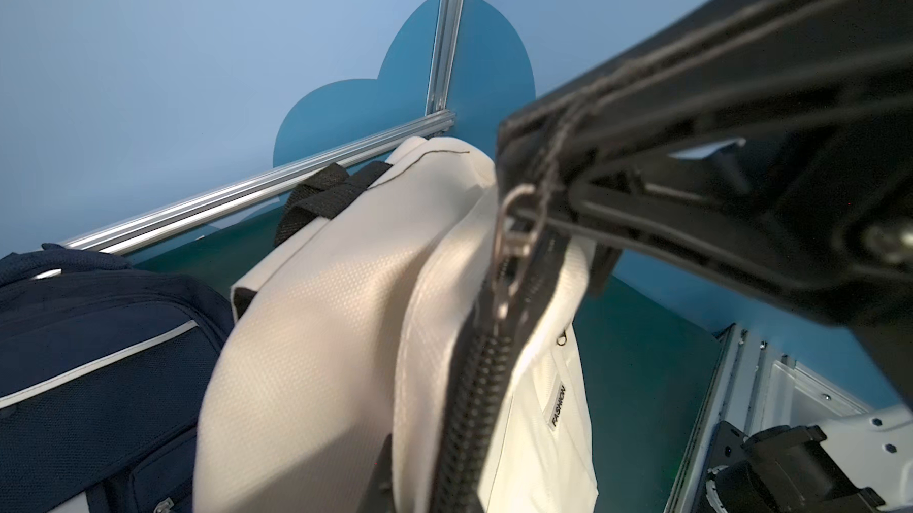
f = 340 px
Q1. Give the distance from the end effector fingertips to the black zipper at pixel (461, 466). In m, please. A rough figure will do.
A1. 0.04 metres

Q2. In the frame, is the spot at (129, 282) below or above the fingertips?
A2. above

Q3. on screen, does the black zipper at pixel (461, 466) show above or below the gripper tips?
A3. below

